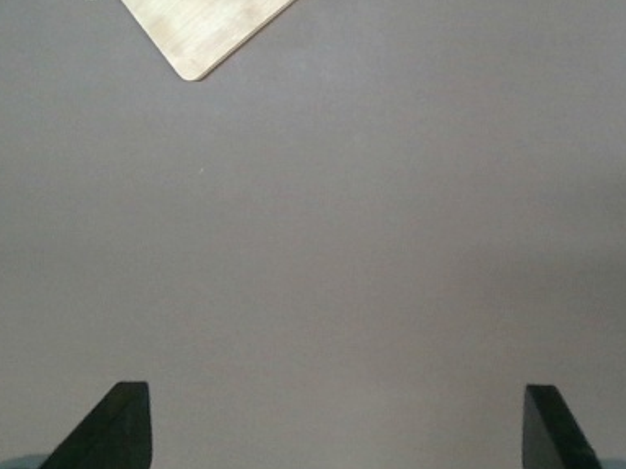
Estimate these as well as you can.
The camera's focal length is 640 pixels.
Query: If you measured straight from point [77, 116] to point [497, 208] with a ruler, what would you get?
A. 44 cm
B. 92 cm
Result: A
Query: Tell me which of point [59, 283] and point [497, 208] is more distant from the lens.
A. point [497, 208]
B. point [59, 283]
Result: B
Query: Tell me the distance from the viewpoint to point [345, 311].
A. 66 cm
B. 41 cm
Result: A
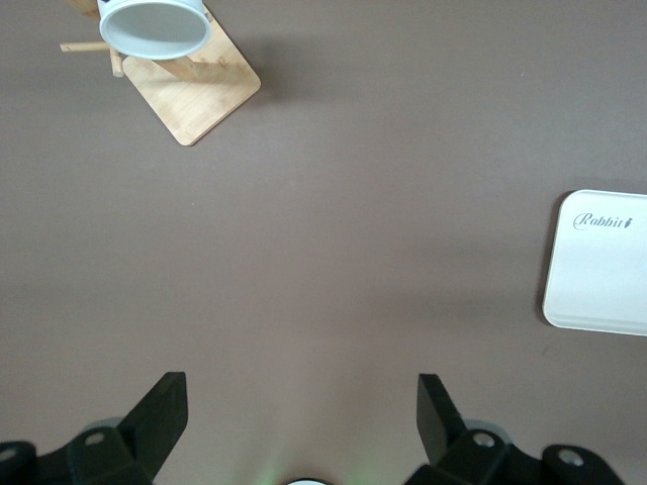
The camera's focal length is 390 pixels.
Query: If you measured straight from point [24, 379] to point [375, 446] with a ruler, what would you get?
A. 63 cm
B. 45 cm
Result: A
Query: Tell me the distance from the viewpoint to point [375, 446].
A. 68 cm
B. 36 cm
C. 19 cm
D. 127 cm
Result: A
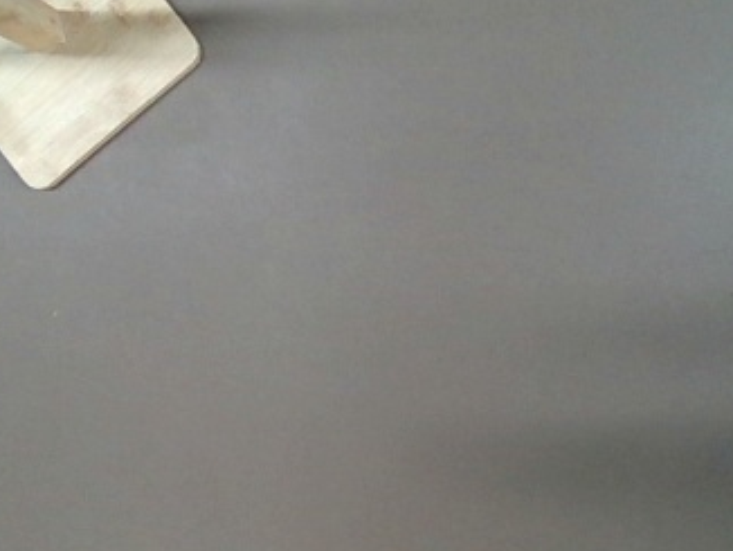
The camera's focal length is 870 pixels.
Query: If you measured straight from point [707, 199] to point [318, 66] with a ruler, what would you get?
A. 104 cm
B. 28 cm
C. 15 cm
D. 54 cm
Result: B
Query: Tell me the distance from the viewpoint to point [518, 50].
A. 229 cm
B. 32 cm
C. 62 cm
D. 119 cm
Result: C
